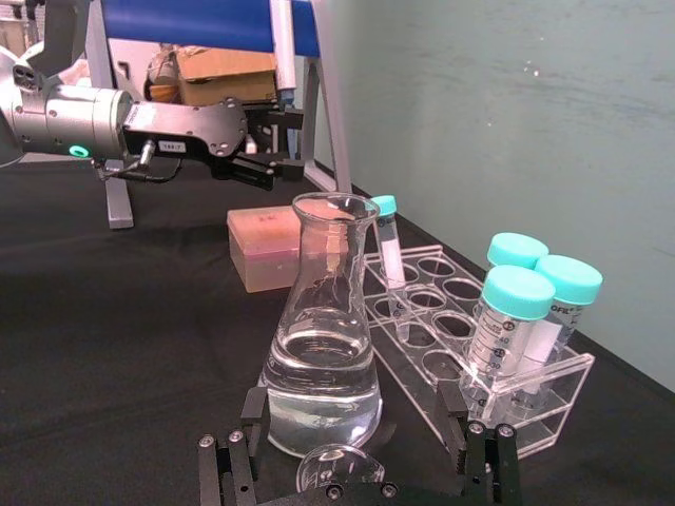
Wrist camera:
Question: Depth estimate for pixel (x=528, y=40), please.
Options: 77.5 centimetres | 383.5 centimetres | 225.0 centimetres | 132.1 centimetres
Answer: 77.5 centimetres

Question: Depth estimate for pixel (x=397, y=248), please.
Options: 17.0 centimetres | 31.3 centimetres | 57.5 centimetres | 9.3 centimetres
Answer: 31.3 centimetres

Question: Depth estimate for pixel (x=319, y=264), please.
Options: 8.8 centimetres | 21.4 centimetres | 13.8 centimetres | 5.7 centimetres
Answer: 21.4 centimetres

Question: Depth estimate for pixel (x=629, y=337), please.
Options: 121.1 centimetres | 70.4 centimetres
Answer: 70.4 centimetres

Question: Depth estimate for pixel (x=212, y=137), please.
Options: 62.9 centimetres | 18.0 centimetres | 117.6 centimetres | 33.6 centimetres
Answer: 33.6 centimetres

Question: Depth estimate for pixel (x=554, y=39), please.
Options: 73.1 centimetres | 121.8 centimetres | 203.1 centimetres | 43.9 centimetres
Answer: 73.1 centimetres

